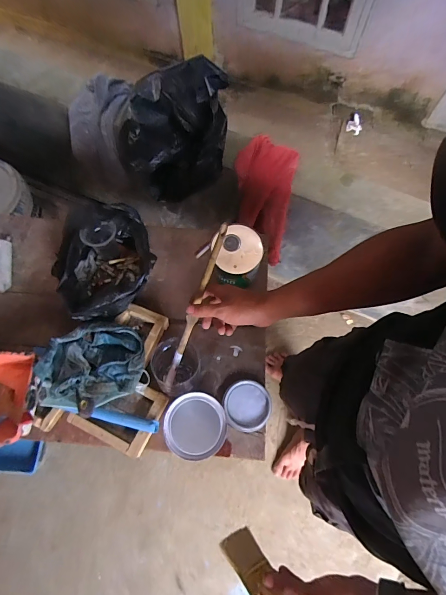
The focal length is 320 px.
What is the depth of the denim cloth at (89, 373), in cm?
62.4
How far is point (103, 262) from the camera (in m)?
0.611
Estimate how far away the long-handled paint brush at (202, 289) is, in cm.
55.0
